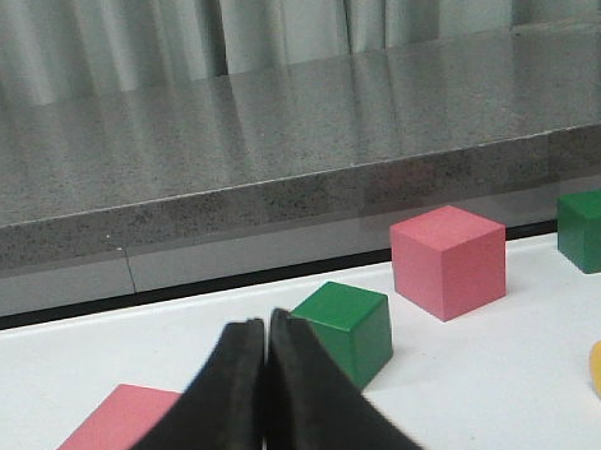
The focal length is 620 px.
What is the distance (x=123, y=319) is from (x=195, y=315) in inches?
2.63

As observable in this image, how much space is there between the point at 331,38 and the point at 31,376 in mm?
828

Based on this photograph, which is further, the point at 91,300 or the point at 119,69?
the point at 119,69

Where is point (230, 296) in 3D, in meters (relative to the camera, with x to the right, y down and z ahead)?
(-0.062, 0.064, 0.554)

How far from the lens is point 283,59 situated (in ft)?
3.764

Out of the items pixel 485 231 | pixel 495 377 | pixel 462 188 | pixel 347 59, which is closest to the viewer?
pixel 495 377

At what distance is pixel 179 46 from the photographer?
111.6 centimetres

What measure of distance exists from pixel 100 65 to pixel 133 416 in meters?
0.913

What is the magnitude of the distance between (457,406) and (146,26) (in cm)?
92.2

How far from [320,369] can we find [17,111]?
1.124 metres

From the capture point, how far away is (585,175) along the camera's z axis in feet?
1.842

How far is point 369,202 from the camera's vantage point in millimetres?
547

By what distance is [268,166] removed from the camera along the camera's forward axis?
563 mm

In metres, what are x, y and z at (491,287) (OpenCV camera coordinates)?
(0.145, 0.047, 0.488)

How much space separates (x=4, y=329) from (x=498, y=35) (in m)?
0.899

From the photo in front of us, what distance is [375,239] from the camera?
1.878ft

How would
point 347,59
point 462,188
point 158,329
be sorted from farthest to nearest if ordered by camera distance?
1. point 347,59
2. point 462,188
3. point 158,329

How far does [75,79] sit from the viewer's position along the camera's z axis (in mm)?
1106

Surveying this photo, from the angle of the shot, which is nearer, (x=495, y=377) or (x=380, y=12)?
(x=495, y=377)

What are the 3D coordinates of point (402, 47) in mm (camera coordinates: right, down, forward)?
(179, -313, 1115)

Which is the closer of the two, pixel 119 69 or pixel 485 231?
pixel 485 231

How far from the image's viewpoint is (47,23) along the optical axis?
105.1 centimetres

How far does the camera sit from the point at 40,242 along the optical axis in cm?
52.3
